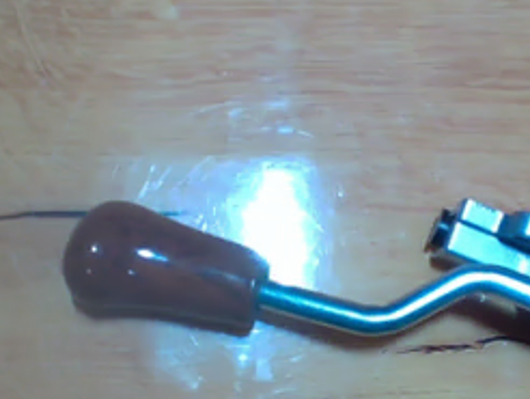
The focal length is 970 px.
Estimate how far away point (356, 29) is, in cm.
41.3
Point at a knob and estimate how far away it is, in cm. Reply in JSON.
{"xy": [147, 266], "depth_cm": 35.7}
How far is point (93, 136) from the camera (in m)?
0.406
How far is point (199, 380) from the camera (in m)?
0.402
